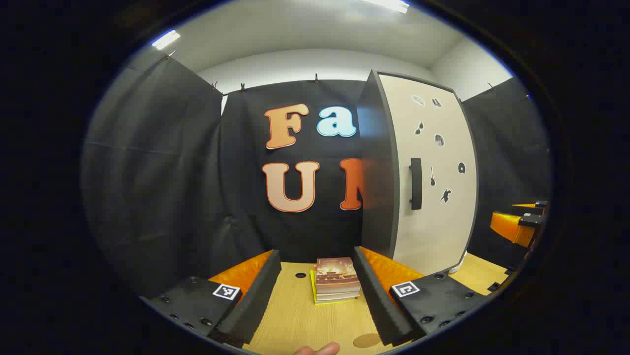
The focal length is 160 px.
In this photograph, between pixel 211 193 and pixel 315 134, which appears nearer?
pixel 211 193

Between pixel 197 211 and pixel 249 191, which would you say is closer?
pixel 197 211

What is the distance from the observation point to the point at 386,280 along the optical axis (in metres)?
0.080

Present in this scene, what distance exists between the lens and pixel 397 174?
1.240 ft

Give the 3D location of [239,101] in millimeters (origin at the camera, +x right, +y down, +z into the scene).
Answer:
(-535, -609, 869)

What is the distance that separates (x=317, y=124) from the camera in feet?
2.948

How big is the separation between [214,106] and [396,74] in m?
1.004

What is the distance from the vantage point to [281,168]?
34.28 inches

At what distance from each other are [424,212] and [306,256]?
74.7cm

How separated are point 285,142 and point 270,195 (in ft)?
1.157

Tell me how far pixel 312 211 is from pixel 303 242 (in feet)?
0.736

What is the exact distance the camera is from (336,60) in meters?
0.911

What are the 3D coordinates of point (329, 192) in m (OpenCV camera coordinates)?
(0.061, 0.075, 0.857)

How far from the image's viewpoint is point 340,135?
0.894 metres

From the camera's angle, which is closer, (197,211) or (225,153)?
(197,211)

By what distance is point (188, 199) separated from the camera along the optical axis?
1.793 ft

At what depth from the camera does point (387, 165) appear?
0.427m

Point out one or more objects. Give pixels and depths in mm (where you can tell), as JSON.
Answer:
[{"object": "round brown coaster", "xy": [366, 340]}, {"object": "wooden table", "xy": [295, 320]}, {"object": "cabinet", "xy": [433, 172], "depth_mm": 369}]
